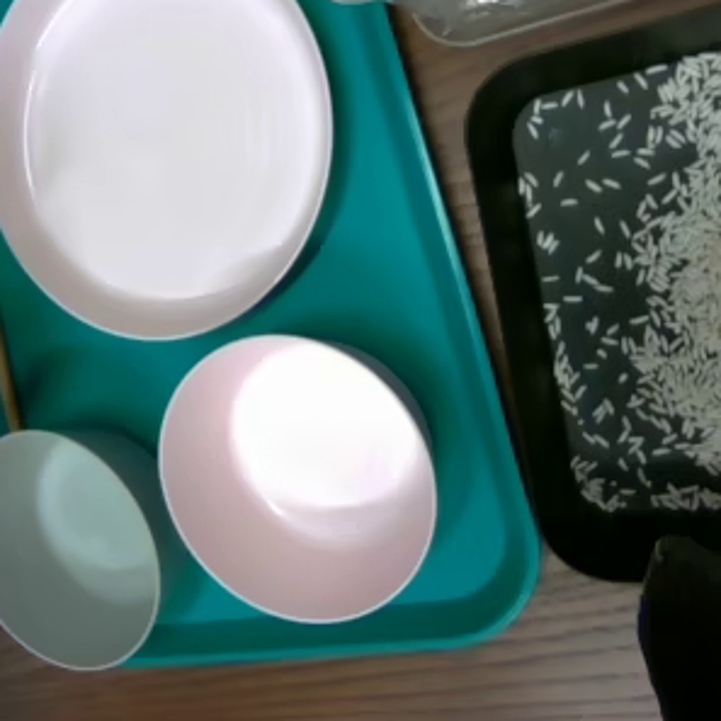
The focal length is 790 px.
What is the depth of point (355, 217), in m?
0.337
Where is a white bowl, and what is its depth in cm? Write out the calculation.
Location: (294, 464)
Edge pixels: (255, 338), (340, 619)
Size in the image = sqrt((340 - 255)**2 + (619 - 338)**2) = 294 px
Actual size ~ 12.7 cm
Distance from the camera = focal length * actual size / size in the image = 790 * 12.7 / 294 = 34.1 cm
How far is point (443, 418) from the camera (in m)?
0.334
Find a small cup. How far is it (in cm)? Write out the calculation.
Location: (64, 498)
Edge pixels: (64, 433), (64, 666)
Size in the image = 666 - 433 = 233 px
Actual size ~ 11.4 cm
Distance from the camera = focal length * actual size / size in the image = 790 * 11.4 / 233 = 38.7 cm
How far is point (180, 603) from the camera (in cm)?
40.7
